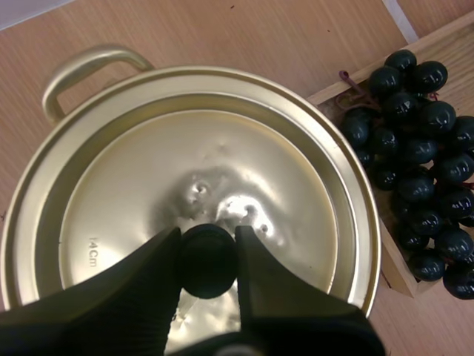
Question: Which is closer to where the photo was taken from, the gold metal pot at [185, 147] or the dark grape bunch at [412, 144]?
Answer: the gold metal pot

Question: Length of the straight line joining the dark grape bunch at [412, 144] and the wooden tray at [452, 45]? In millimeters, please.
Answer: 131mm

